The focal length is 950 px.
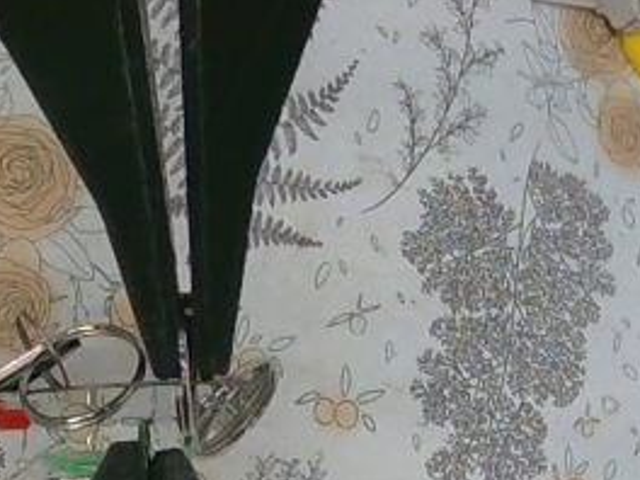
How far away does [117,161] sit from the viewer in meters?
0.12

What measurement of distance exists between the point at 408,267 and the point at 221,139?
229mm

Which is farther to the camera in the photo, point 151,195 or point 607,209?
point 607,209

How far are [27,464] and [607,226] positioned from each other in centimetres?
23.5

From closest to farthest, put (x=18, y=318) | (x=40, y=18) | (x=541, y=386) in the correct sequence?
1. (x=40, y=18)
2. (x=18, y=318)
3. (x=541, y=386)

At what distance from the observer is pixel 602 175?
38.8 cm

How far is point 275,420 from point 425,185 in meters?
0.10

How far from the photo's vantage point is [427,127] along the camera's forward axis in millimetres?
358

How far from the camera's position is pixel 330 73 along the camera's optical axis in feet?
1.13

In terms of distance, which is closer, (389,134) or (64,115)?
(64,115)

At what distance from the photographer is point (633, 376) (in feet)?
1.24

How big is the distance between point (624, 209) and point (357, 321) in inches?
4.87

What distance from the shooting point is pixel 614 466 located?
0.36 meters

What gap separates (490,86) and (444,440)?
0.433 ft

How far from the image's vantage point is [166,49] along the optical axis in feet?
1.05

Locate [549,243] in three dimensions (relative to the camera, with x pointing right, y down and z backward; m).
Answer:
(0.083, 0.002, -0.371)

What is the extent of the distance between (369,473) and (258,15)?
239 millimetres

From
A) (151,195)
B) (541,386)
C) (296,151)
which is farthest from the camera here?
(541,386)

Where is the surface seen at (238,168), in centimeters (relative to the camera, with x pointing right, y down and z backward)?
(-1.1, -0.9, -12.4)

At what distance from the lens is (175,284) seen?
14.1cm

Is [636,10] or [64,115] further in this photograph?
[636,10]

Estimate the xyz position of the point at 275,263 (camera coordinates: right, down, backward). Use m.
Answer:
(-0.016, 0.008, -0.322)

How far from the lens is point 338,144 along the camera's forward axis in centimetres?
34.1
